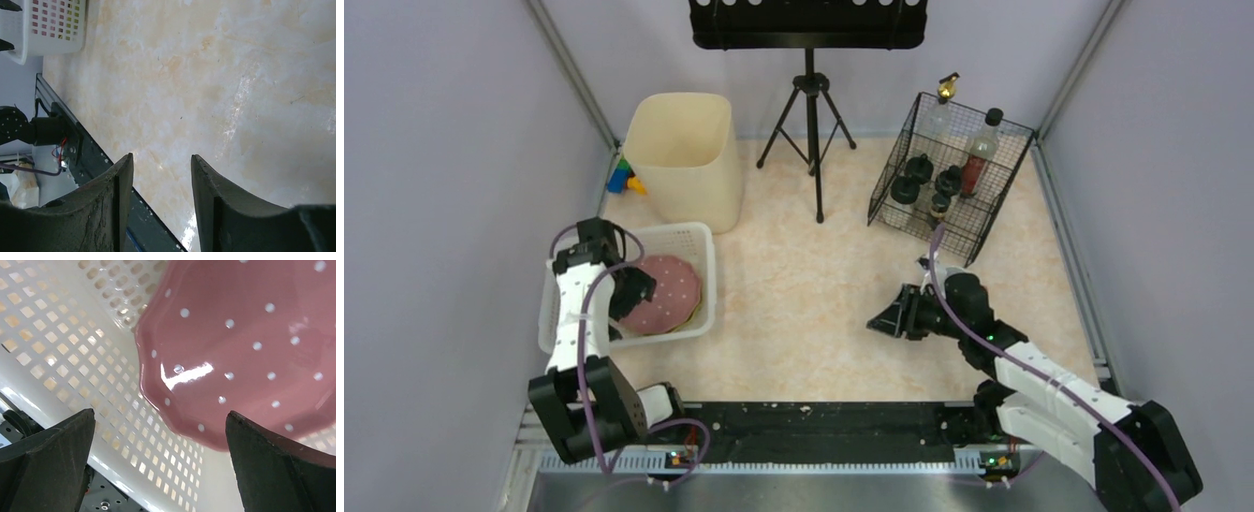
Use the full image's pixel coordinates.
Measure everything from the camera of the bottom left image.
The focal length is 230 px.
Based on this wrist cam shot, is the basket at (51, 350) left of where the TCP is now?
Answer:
Yes.
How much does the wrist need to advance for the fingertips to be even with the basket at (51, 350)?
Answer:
1.4 in.
